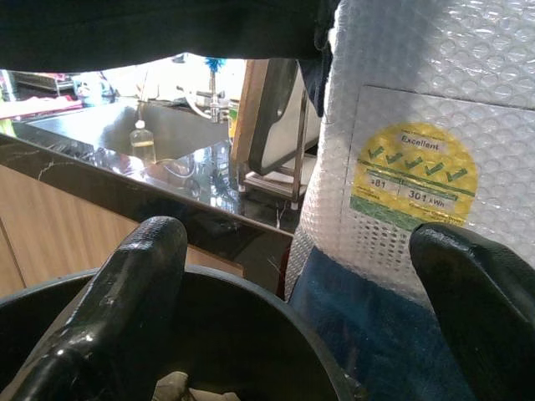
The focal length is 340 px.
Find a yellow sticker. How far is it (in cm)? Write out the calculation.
Location: (416, 173)
Endpoints: (359, 155), (473, 196)
Size in pixels = sqrt((473 - 359)**2 + (196 - 155)**2) = 121 px
Physical size ~ 8.1 cm
Distance = focal length * physical size / size in pixels = 340 * 8.1 / 121 = 22.8 cm
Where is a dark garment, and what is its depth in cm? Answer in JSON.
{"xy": [385, 338], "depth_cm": 32.2}
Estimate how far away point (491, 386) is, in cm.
6.8
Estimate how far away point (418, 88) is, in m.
0.21
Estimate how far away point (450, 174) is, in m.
0.22
